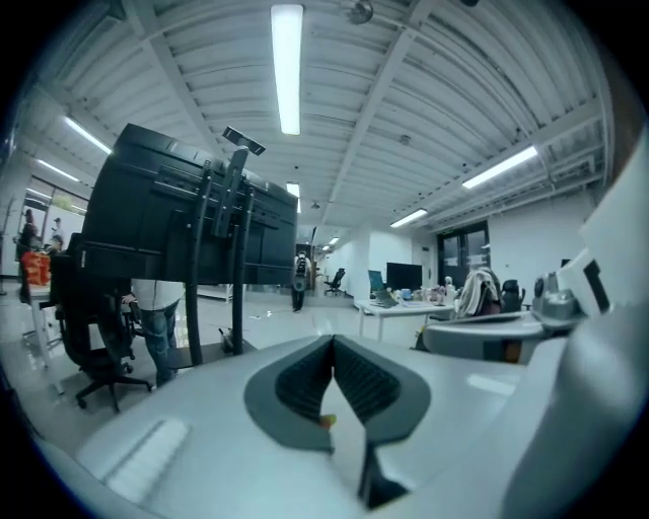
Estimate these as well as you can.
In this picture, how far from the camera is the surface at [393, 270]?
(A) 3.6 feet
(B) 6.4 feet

B

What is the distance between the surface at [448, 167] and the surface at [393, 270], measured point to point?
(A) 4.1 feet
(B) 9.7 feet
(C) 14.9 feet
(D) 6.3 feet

D

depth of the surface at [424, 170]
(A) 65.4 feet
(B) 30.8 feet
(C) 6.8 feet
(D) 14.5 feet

C

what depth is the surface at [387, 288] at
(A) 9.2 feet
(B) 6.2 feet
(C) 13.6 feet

B

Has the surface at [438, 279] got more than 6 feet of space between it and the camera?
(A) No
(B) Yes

B

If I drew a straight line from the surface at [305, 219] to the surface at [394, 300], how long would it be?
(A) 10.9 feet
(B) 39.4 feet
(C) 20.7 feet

A

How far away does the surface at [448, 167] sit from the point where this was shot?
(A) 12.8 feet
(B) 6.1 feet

B

